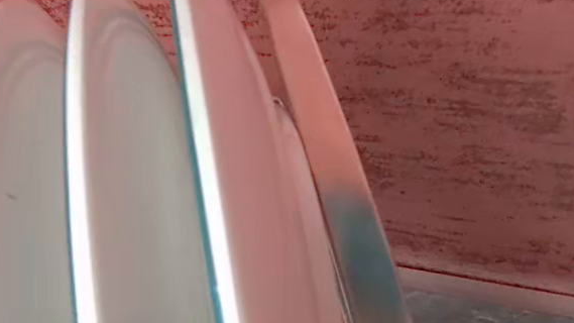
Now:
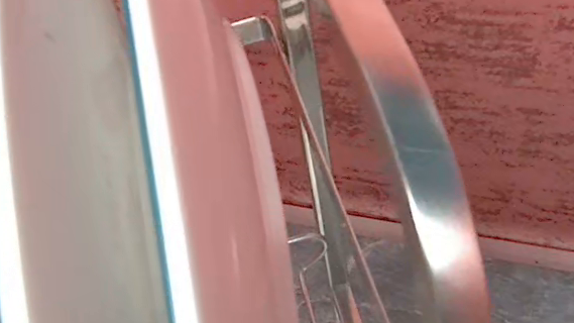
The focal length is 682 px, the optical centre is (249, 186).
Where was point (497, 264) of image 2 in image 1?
[535, 317]
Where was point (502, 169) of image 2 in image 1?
[536, 221]
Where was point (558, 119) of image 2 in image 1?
out of view
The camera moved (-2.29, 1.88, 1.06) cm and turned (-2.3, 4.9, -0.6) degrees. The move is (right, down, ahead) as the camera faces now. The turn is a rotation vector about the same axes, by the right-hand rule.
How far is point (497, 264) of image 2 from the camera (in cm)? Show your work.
Match in image 1: (535, 317)
Lens distortion: small, but non-square pixels can throw off triangulation
Depth ≈ 56.9 cm
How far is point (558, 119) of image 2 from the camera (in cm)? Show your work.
Match in image 1: out of view, so can't triangulate
Depth ≈ 47.5 cm
